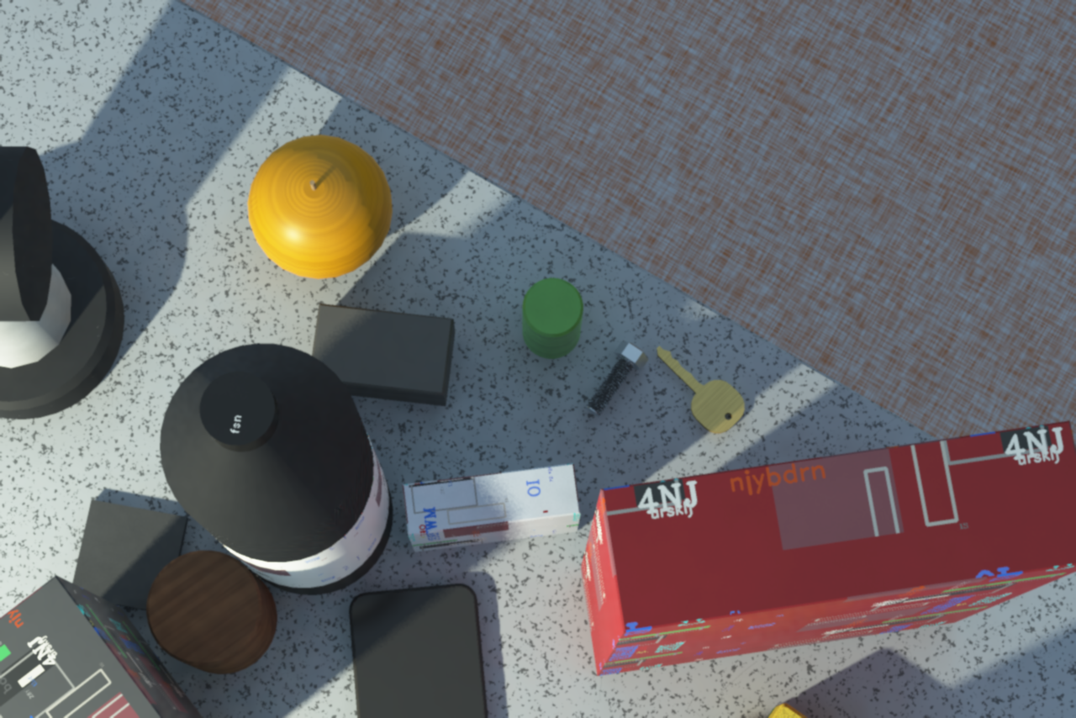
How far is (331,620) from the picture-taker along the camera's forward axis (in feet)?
3.712

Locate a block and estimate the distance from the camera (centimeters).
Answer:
[387, 352], 112.8 centimeters

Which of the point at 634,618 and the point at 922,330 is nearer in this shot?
the point at 634,618

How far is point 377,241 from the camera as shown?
1130 mm

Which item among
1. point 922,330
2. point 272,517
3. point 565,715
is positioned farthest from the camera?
point 922,330

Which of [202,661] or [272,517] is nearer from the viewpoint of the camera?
[272,517]

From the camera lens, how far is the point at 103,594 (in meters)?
1.127

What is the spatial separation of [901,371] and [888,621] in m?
0.952

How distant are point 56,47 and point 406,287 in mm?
245

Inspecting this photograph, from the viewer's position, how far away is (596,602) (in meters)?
1.023

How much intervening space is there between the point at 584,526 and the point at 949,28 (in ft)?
3.450

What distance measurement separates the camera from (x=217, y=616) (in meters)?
1.059

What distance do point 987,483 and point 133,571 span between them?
48.9 centimetres

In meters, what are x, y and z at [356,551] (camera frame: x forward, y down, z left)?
(1.047, 0.096, 0.091)

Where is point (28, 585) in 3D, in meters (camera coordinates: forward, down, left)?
(1.134, 0.122, 0.275)

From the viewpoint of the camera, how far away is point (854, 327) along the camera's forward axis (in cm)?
197.3

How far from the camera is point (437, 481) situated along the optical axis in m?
1.074

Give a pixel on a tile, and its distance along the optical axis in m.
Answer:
[126, 551], 1.132 m

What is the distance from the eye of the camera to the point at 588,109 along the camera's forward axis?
6.613ft
